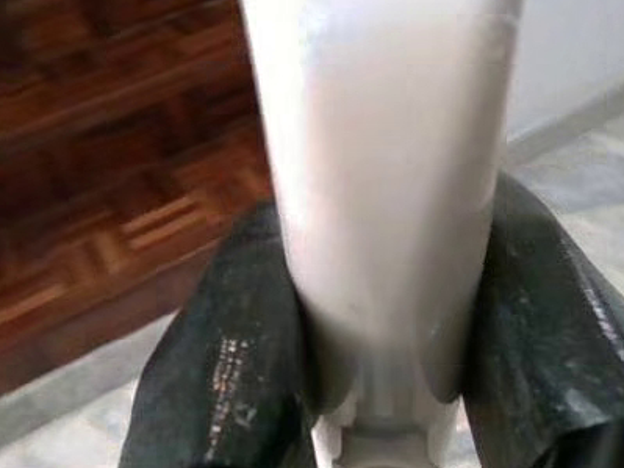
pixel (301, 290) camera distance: 67 mm
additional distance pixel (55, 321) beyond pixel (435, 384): 772 mm
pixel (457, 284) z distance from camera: 64 mm
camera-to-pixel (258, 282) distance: 66 mm
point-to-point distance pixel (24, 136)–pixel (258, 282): 966 mm
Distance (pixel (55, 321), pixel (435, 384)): 856 mm
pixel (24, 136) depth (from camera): 927 mm
